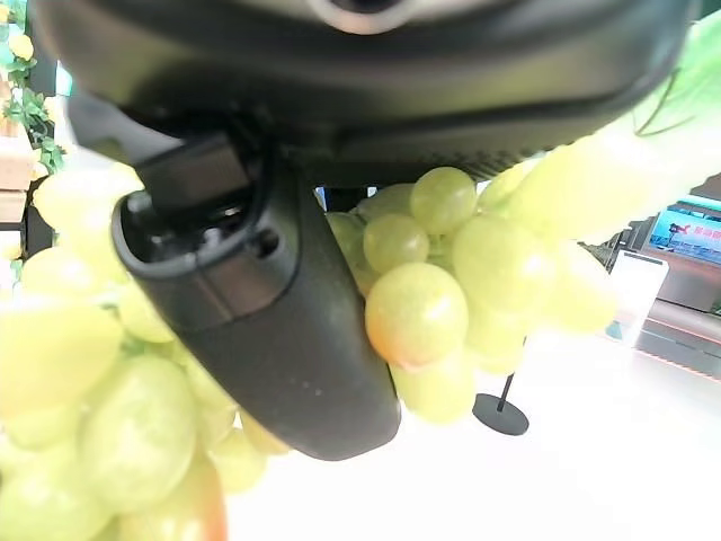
Question: Is the spot at pixel (465, 38) at a shallower depth than the spot at pixel (121, 454)? (Y/N)
Answer: Y

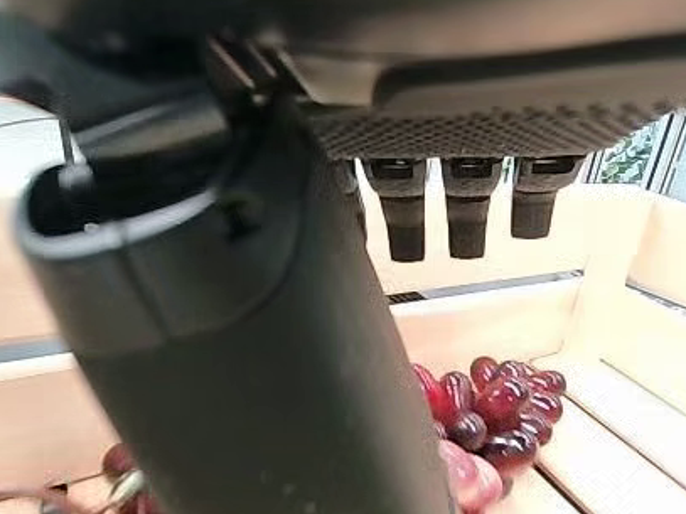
Question: Is the spot at pixel (582, 398) at a shallower depth than the spot at pixel (147, 464)? (Y/N)
Answer: N

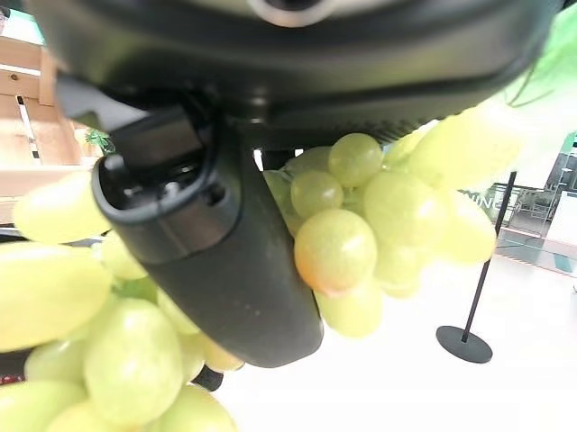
Question: Is the spot at pixel (435, 387) at a shallower depth than the spot at pixel (222, 413)? (Y/N)
Answer: N

